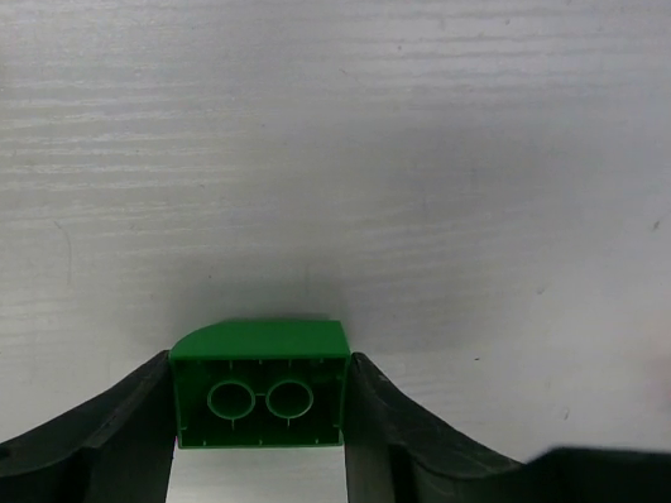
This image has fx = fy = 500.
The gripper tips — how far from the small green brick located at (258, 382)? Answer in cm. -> 1.7 centimetres
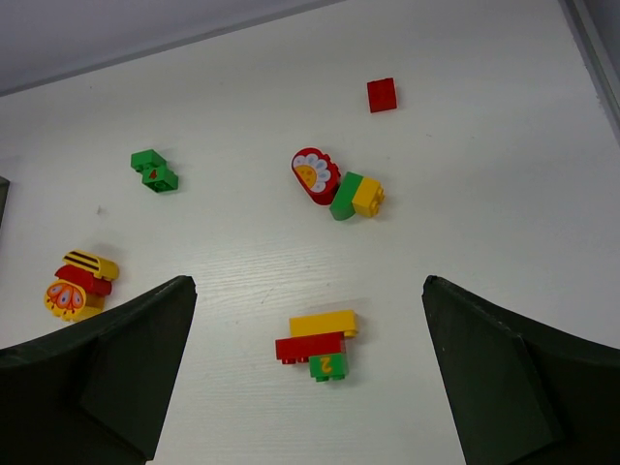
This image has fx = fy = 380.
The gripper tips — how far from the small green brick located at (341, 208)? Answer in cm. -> 25.8 centimetres
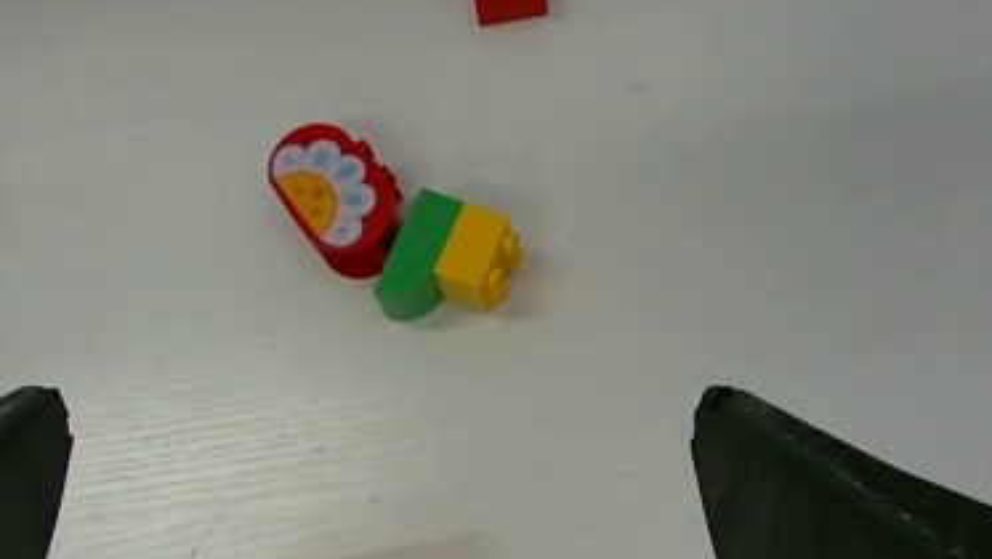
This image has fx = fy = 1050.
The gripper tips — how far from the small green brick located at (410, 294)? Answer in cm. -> 25.8 centimetres
